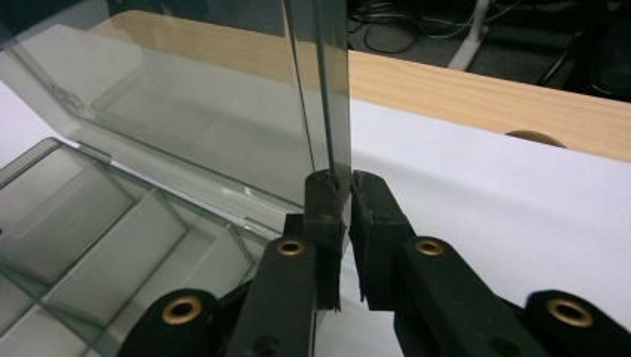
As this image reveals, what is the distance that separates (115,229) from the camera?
148mm

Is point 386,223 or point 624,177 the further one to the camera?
point 624,177

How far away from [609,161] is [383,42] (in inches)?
56.31

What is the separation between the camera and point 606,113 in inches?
9.67

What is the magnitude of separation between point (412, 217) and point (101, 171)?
179 mm

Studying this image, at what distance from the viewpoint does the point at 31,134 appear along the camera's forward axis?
27.0cm

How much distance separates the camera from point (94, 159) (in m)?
0.18

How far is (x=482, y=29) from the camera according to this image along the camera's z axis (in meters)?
1.40

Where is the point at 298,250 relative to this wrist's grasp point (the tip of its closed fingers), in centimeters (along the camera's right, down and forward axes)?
(-1.2, 0.9, -4.4)

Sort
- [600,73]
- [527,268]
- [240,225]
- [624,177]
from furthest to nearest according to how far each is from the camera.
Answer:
[600,73] > [624,177] > [527,268] > [240,225]

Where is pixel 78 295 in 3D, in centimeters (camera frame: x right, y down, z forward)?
(-10.3, 5.1, 14.0)

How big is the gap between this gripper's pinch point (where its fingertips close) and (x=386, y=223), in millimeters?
40

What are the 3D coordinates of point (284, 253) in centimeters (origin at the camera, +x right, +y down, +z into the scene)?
(-0.6, 1.6, 6.7)

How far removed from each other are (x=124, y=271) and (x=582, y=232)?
23.2cm

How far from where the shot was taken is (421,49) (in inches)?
55.16

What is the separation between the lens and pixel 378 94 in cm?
28.9

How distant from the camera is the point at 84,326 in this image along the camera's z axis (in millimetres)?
147

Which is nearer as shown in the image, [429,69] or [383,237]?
[383,237]

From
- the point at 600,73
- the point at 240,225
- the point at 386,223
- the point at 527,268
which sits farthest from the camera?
the point at 600,73

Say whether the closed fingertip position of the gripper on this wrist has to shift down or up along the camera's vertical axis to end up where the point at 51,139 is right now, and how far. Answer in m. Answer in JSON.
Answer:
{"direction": "up", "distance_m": 0.030}

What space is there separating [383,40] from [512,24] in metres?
0.59

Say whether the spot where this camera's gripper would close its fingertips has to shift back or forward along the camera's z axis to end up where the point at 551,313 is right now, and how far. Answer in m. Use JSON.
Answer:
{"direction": "back", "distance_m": 0.058}

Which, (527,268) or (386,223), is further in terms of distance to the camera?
(527,268)

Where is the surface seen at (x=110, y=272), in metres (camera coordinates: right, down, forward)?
(-0.096, 0.045, 0.152)

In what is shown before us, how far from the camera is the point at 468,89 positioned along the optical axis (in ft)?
0.92

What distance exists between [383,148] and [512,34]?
5.131 feet

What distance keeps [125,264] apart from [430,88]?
265 mm
